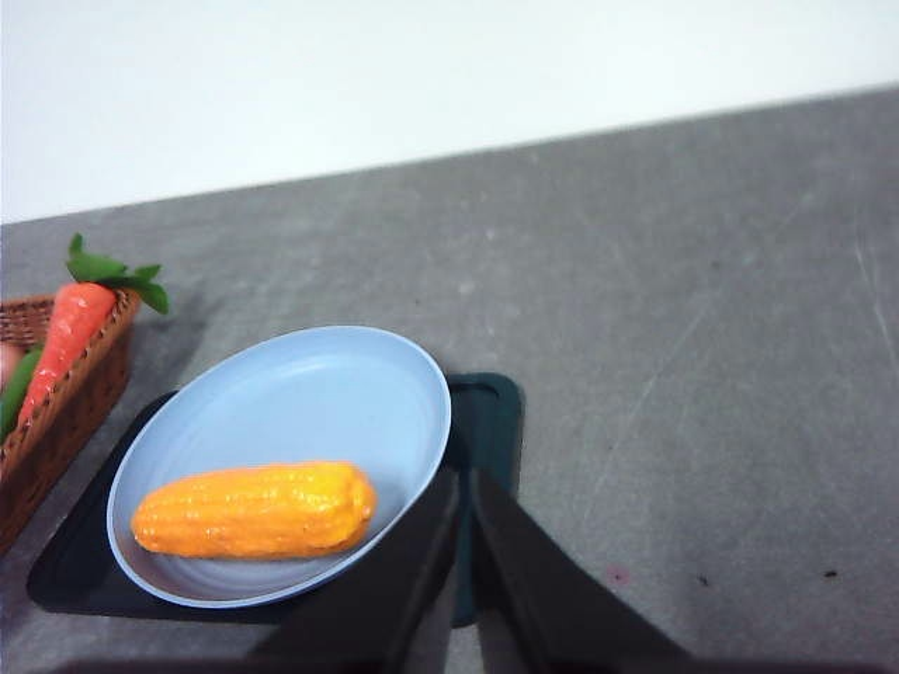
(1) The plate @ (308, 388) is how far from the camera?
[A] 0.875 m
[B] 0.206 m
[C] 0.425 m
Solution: [C]
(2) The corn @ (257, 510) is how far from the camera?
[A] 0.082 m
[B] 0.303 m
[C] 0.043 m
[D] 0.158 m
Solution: [B]
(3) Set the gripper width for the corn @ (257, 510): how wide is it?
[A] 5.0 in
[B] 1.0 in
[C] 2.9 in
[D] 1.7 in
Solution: [D]
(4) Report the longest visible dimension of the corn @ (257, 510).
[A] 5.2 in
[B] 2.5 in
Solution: [A]
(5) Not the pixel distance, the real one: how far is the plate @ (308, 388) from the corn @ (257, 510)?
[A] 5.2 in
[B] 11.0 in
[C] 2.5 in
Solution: [A]
